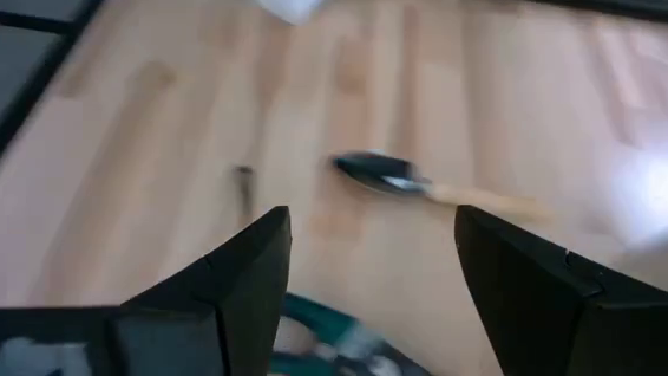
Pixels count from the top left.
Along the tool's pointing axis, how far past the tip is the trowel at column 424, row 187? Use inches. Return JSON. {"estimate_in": 7.2}
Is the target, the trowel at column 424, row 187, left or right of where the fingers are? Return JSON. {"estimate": "right"}
